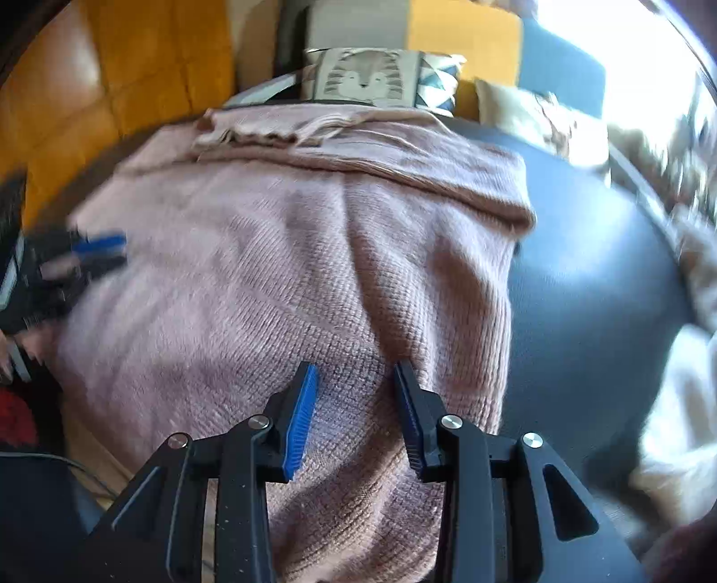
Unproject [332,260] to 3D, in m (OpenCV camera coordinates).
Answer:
(-0.015, -0.018, 0.159)

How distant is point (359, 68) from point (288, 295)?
0.84m

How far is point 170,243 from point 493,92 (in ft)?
2.85

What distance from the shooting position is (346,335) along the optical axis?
0.437ft

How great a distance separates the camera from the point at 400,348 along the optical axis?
12.7 centimetres

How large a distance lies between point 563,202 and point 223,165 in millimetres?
385

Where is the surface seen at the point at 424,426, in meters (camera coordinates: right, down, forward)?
(0.021, 0.042, 0.077)

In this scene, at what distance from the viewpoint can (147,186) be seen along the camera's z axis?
9.70 inches

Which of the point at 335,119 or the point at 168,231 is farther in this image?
the point at 335,119

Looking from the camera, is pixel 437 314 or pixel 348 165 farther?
pixel 348 165

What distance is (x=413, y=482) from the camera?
9.3 cm

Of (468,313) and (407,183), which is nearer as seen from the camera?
(468,313)

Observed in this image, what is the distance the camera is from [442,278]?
152 mm

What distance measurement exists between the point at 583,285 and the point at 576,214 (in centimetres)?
12.2

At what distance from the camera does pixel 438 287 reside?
5.90 inches

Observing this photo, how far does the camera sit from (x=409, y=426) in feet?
0.27

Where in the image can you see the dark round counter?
(597, 287)

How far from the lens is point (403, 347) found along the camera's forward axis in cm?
12.7
